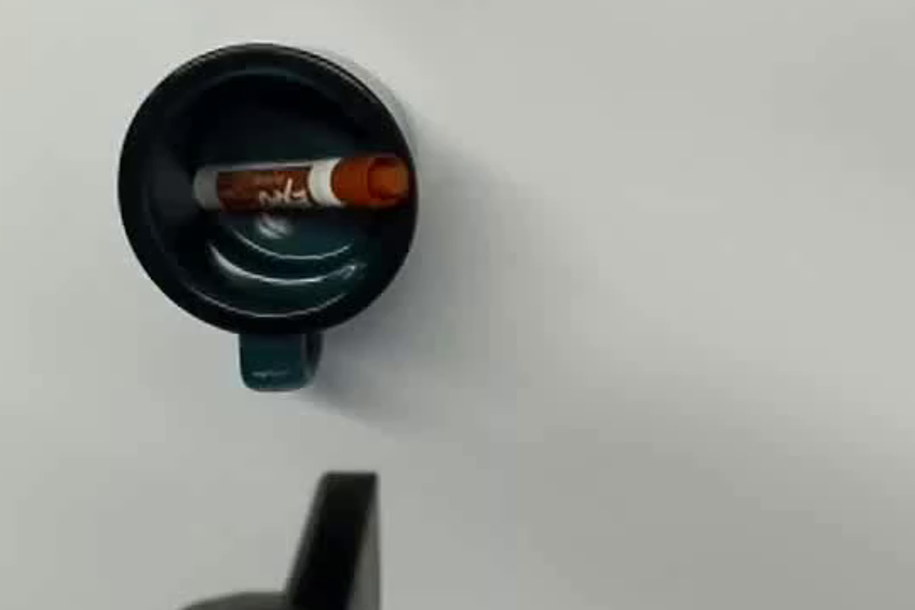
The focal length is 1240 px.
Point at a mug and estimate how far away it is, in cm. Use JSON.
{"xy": [270, 275], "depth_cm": 49.7}
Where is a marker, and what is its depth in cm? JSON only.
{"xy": [361, 182], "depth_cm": 41.6}
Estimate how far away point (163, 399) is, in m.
0.552
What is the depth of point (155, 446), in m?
0.559
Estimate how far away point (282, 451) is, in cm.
55.9
